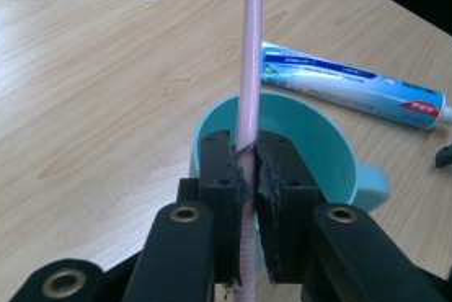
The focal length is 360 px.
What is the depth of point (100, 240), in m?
0.243
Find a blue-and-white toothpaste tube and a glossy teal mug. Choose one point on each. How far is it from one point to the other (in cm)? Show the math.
Blue-and-white toothpaste tube: pixel (389, 97), depth ≈ 33.2 cm
Glossy teal mug: pixel (353, 182), depth ≈ 18.4 cm
Difference across the image ≈ 11.6 cm
Depth difference = 33.2 - 18.4 = 14.8 cm
Straight-line distance = √(difference across the image² + depth difference²) = √(11.6² + 14.8²) = 18.8 cm
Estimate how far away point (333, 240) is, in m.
0.069
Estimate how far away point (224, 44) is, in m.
0.370
